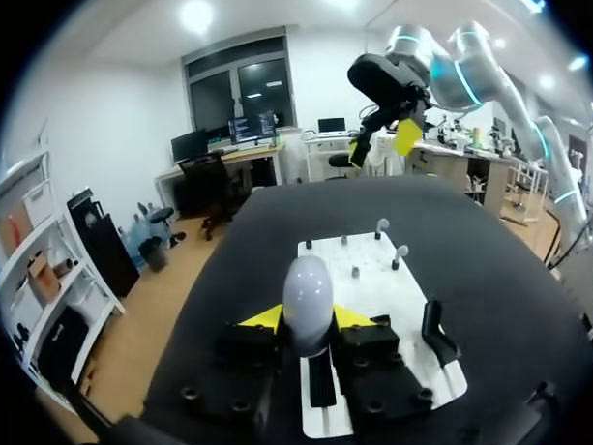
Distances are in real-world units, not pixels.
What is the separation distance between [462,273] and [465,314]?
8.2 centimetres

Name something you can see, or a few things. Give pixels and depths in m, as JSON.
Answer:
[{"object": "board", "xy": [375, 283], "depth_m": 0.243}, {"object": "case", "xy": [308, 292], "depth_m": 0.088}]

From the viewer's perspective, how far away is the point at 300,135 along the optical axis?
2.527 m

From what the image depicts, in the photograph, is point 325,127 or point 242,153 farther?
point 325,127

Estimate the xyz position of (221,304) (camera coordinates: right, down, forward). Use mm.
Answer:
(-108, 114, 257)

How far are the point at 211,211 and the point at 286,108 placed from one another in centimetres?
175.4

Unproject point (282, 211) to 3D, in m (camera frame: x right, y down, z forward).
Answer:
(-0.033, -0.028, 0.502)

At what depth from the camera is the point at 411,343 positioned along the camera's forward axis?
0.155 m

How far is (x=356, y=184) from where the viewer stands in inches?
24.28

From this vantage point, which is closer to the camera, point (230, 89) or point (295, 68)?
point (295, 68)

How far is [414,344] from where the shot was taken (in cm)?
15.3

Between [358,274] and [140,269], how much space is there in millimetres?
2263

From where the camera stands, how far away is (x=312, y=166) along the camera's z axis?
7.948ft

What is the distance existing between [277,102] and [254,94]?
13.81 inches

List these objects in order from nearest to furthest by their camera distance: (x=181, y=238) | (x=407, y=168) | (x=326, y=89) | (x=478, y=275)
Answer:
(x=478, y=275)
(x=407, y=168)
(x=181, y=238)
(x=326, y=89)

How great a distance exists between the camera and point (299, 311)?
0.086 metres

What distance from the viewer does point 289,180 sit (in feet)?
9.151

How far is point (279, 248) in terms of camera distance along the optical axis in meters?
0.362
